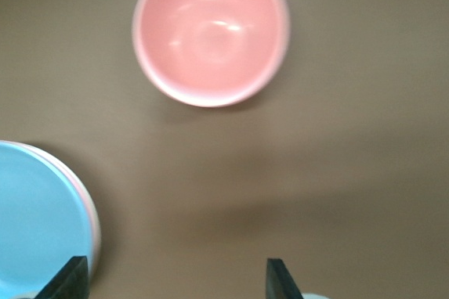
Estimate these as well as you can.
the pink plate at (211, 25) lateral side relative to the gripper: right
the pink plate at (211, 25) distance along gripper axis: 17.3 centimeters
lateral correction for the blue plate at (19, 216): left
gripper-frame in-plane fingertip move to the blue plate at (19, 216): left 19.1 centimeters, down 2.9 centimeters
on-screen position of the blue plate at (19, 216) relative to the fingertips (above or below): above
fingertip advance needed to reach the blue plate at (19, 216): 17.5 centimeters
